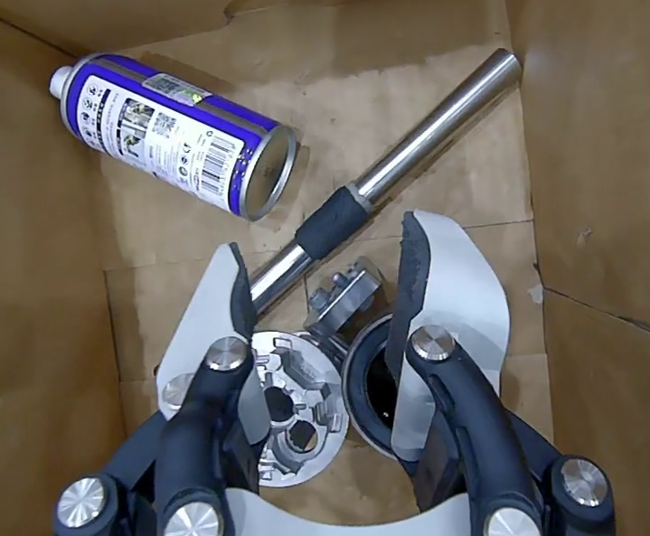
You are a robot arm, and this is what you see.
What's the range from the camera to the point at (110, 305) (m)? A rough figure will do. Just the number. 0.25
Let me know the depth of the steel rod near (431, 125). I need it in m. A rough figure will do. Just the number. 0.19
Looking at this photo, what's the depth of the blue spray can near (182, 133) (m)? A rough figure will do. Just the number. 0.18
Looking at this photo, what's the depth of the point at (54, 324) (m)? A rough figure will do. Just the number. 0.21
